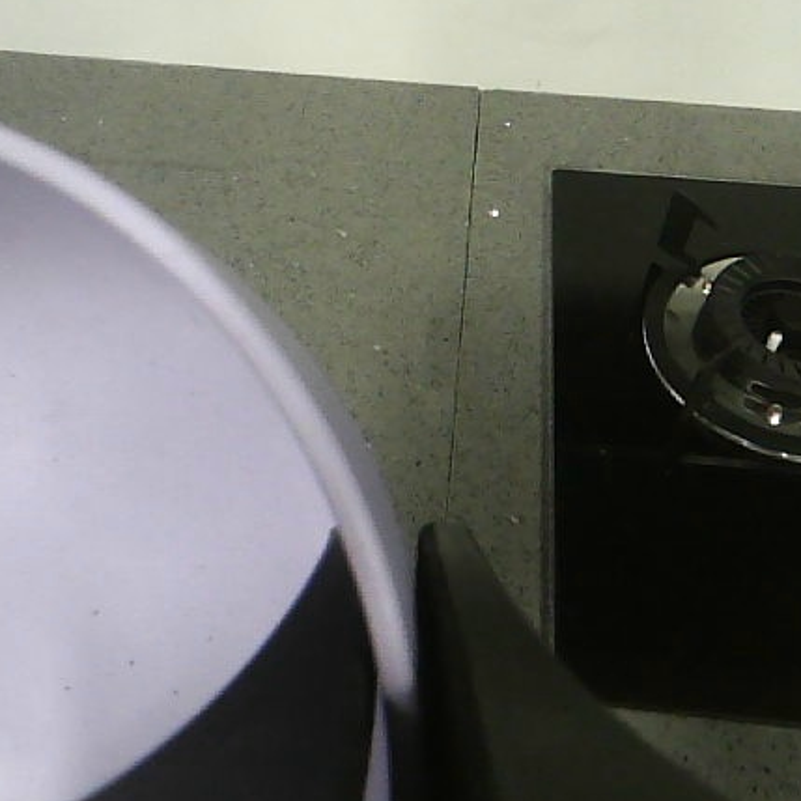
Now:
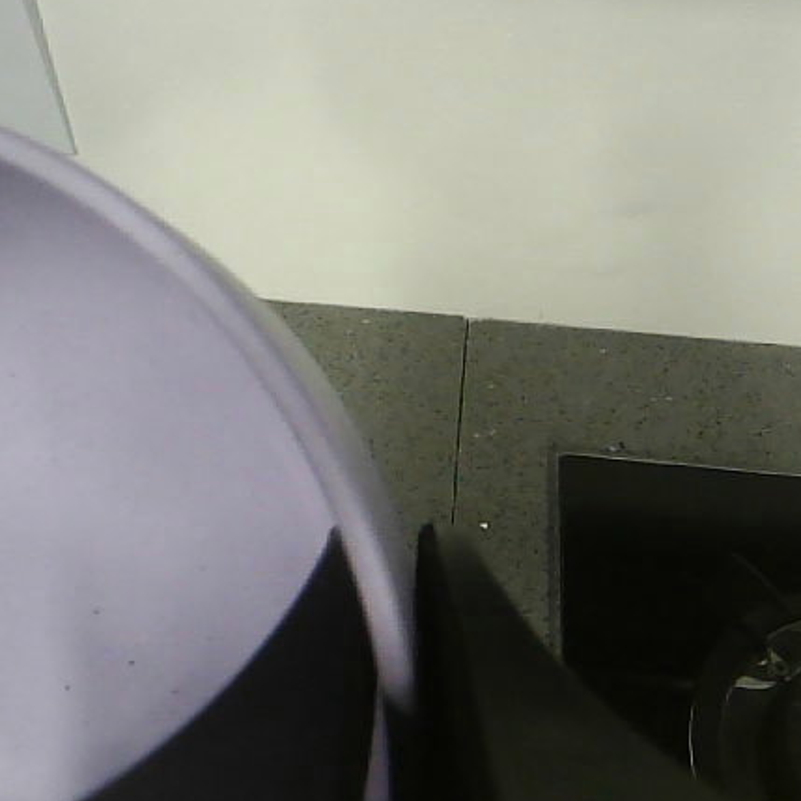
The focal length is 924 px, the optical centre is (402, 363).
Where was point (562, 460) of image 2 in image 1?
[554, 173]
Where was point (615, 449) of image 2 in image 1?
[595, 167]
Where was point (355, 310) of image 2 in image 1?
[392, 85]
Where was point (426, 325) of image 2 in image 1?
[448, 94]
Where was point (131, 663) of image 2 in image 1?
moved
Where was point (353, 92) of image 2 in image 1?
out of view
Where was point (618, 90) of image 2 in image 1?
out of view
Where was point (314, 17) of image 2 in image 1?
out of view
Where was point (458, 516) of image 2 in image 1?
[474, 205]
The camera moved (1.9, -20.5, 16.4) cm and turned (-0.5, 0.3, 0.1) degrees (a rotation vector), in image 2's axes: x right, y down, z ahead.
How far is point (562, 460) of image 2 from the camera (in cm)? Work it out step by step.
In image 1: (554, 173)
Lens distortion: small
Corrected for the turn = (554, 173) rotated by (0.5, -0.3, -0.1) degrees = (549, 164)
Shift in y = 164 - 460 = -296 px
Pixels from centre = 164 - 363 = -199 px
Depth = (focal length * move down - pixels from centre * move ahead) / shift = (924 * (-20.5) - (-199) * 16.4) / (-296) = (-18942 - (-3263.6)) / (-296) = -15678.4 / (-296) = 53.0 cm
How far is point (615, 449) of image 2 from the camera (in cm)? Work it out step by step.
In image 1: (595, 167)
Lens distortion: small
Corrected for the turn = (595, 167) rotated by (0.5, -0.3, -0.1) degrees = (590, 158)
Shift in y = 158 - 449 = -291 px
Pixels from centre = 158 - 363 = -205 px
Depth = (focal length * move down - pixels from centre * move ahead) / shift = (924 * (-20.5) - (-205) * 16.4) / (-291) = (-18942 - (-3362)) / (-291) = -15580 / (-291) = 53.5 cm
